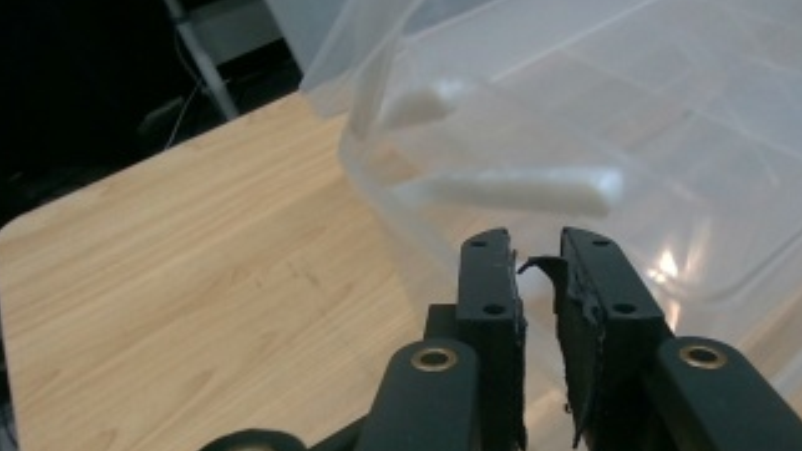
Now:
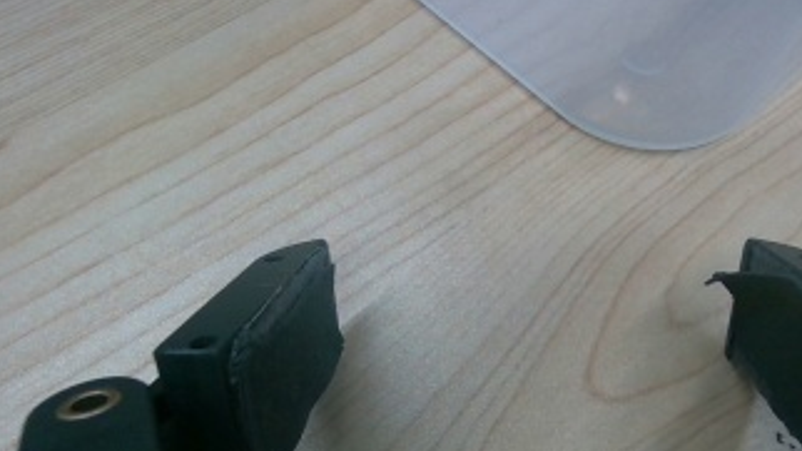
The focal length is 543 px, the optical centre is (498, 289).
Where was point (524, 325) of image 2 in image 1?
out of view
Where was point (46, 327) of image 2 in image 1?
out of view
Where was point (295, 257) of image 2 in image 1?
on the gripper
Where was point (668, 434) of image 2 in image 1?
out of view
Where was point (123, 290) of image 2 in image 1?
out of view
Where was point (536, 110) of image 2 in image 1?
out of view
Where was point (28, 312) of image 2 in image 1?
out of view
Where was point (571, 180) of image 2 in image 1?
out of view
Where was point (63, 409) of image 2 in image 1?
on the gripper
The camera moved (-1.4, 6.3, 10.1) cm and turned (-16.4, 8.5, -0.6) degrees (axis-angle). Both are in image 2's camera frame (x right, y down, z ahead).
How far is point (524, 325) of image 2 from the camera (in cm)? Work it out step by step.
Same point in image 1: out of view, so can't triangulate
Estimated depth: about 10.8 cm
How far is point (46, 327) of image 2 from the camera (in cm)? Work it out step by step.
Same point in image 1: out of view, so can't triangulate
Estimated depth: about 10.5 cm
